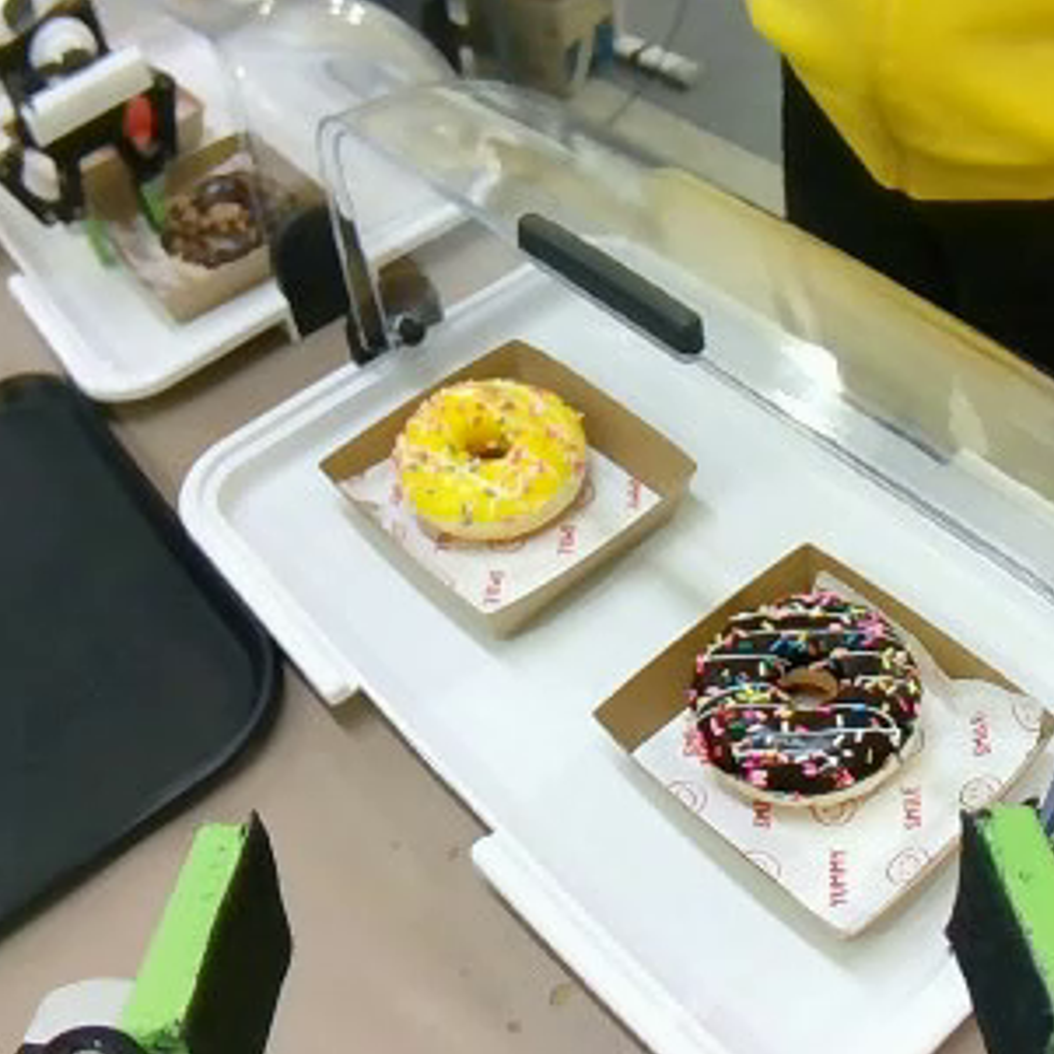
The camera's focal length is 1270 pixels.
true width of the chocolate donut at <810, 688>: 92 mm
